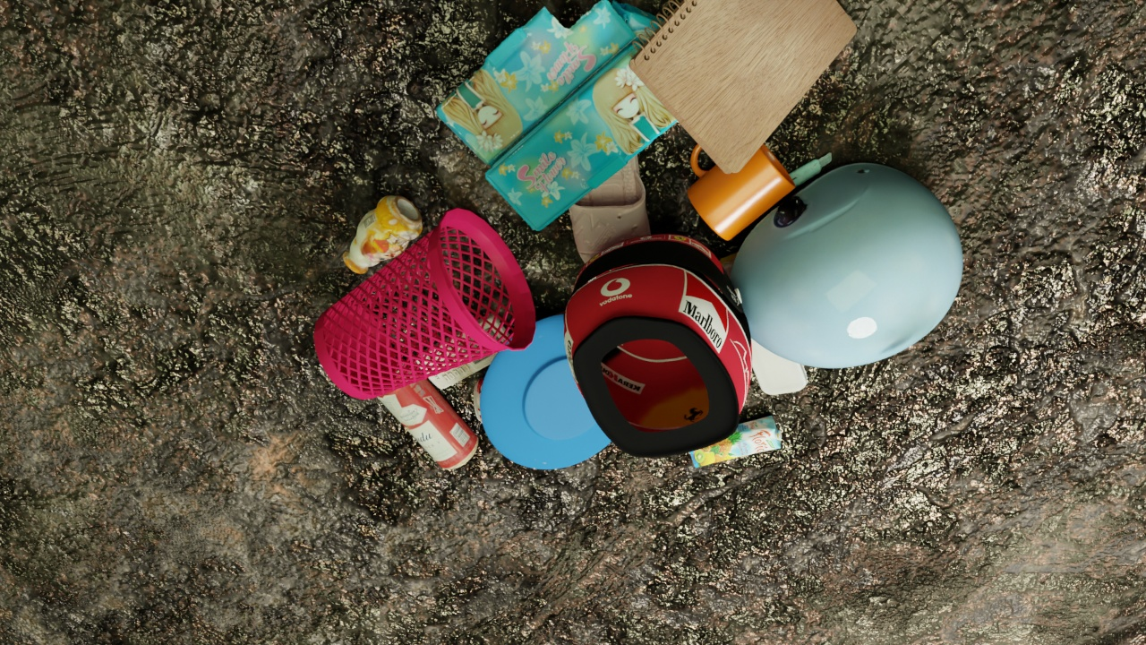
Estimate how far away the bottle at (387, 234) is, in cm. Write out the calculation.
Endpoints: (348, 267), (413, 203)
Real span ~ 11.3 cm
Span in the image = sqrt((413 - 348)**2 + (267 - 203)**2) = 91 px
Focal length ~ 820 px
Depth = focal length * real span / span in the image = 820 * 11.3 / 91 = 101.8 cm
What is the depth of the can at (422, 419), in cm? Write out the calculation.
Endpoints: (401, 388), (468, 461)
Real span ~ 13.8 cm
Span in the image = sqrt((468 - 401)**2 + (461 - 388)**2) = 99 px
Depth = focal length * real span / span in the image = 820 * 13.8 / 99 = 114.3 cm
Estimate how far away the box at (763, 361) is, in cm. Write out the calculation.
Endpoints: (721, 258), (800, 391)
Real span ~ 19.7 cm
Span in the image = sqrt((800 - 721)**2 + (391 - 258)**2) = 155 px
Depth = focal length * real span / span in the image = 820 * 19.7 / 155 = 104.2 cm
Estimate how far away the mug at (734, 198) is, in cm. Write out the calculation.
Endpoints: (694, 208), (768, 148)
Real span ~ 10.9 cm
Span in the image = sqrt((768 - 694)**2 + (208 - 148)**2) = 95 px
Depth = focal length * real span / span in the image = 820 * 10.9 / 95 = 94.1 cm
